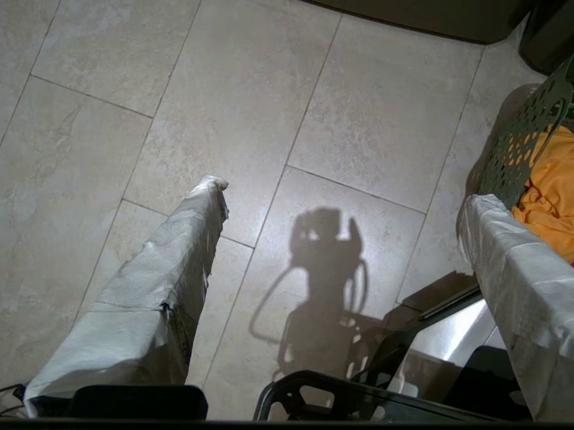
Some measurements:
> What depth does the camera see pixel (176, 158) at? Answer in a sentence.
The photo places pixel (176, 158) at a depth of 92.2 cm.
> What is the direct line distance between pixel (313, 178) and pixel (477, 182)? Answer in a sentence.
The distance separating pixel (313, 178) and pixel (477, 182) is roughly 35.8 cm.
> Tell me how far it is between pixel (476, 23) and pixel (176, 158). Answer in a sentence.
Going straight from pixel (476, 23) to pixel (176, 158) covers 71.0 cm.
